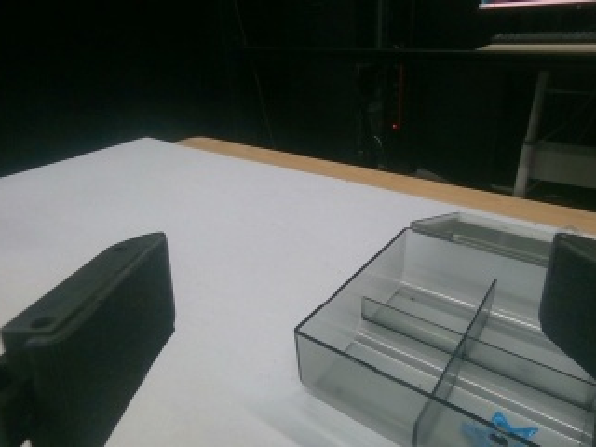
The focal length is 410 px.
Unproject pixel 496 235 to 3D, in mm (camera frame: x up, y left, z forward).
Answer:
(-9, -153, 308)

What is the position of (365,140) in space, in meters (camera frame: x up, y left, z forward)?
(0.413, -0.340, 2.012)

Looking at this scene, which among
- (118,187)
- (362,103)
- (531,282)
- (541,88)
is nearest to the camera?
(531,282)

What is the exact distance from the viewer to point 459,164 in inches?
78.59

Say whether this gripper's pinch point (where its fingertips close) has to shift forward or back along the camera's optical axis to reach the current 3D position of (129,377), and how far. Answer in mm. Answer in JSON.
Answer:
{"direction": "back", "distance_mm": 39}

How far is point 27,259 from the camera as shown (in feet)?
1.122

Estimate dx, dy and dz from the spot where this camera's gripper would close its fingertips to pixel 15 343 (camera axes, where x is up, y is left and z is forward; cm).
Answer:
(-1.0, 5.1, -5.5)

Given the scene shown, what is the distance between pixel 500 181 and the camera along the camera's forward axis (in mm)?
1848

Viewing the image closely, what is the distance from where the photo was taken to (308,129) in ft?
5.719

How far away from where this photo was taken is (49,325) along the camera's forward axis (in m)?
0.059

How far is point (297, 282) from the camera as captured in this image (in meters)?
0.297

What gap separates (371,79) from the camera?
2.075 meters

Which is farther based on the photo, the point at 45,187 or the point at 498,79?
the point at 498,79

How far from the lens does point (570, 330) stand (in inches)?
3.10

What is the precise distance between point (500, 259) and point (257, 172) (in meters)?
0.335

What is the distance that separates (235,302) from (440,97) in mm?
1979

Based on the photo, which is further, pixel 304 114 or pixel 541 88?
pixel 304 114

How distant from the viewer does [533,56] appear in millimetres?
996

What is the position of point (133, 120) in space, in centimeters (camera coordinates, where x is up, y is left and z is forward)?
(27.8, 44.3, 110.1)

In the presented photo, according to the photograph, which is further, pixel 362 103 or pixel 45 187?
pixel 362 103

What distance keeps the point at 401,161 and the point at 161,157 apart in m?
1.843

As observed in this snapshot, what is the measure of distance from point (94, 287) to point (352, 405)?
150 mm

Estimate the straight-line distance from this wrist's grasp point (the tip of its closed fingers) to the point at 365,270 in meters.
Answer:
0.121

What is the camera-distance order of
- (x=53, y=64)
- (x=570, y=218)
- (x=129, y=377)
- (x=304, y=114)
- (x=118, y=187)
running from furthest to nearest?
(x=304, y=114) > (x=53, y=64) > (x=118, y=187) > (x=570, y=218) > (x=129, y=377)

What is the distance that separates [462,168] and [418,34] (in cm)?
71.7

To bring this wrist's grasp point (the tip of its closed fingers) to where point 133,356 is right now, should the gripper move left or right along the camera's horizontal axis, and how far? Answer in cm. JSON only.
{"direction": "left", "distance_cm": 4.3}

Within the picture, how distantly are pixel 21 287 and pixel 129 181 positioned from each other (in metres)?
0.223
